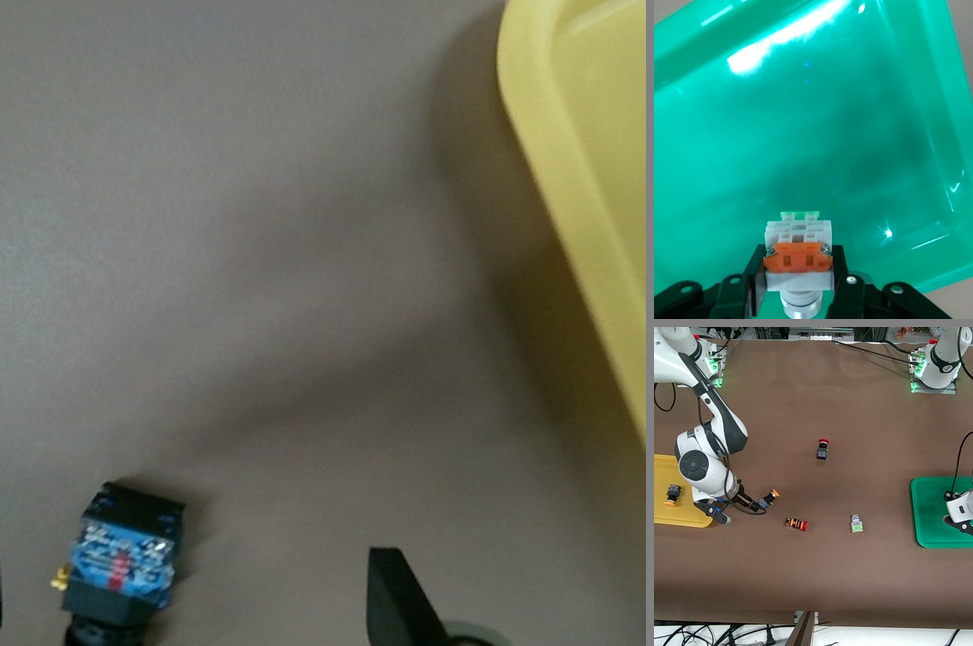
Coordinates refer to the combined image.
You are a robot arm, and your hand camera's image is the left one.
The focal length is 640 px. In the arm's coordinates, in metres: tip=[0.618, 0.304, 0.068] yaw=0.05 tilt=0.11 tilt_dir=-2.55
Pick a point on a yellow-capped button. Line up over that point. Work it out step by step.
Yellow-capped button: at (112, 595)
Spot straight below the gripper: (219, 462)
Error right in the image ≈ -0.035 m
Error up in the image ≈ -0.037 m
Image right, in the arm's axes = (cos(yaw), sin(yaw)) = (cos(0.05), sin(0.05)) = (0.999, 0.050)
Image up, in the arm's axes = (-sin(yaw), cos(yaw)) = (-0.050, 0.999)
Move = error right × image right + error up × image up = -0.035 × (0.999, 0.050) + (-0.037) × (-0.050, 0.999) = (-0.033, -0.039) m
New position = tip + move = (0.618, 0.304) + (-0.033, -0.039) = (0.585, 0.265) m
Distance to move = √((-0.033)² + (-0.039)²) = 0.051 m
Lined up already (within 0.02 m)? 0.051 ≥ 0.02, so no
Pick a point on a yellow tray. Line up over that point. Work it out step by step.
Yellow tray: at (640, 248)
Spot straight below the gripper: (219, 462)
Error right in the image ≈ 0.141 m
Error up in the image ≈ 0.077 m
Image right, in the arm's axes = (cos(yaw), sin(yaw)) = (cos(0.05), sin(0.05)) = (0.999, 0.050)
Image up, in the arm's axes = (-sin(yaw), cos(yaw)) = (-0.050, 0.999)
Move = error right × image right + error up × image up = 0.141 × (0.999, 0.050) + 0.077 × (-0.050, 0.999) = (0.137, 0.084) m
New position = tip + move = (0.618, 0.304) + (0.137, 0.084) = (0.755, 0.388) m
Distance to move = √(0.137² + 0.084²) = 0.161 m
Lined up already (within 0.02 m)? 0.161 ≥ 0.02, so no
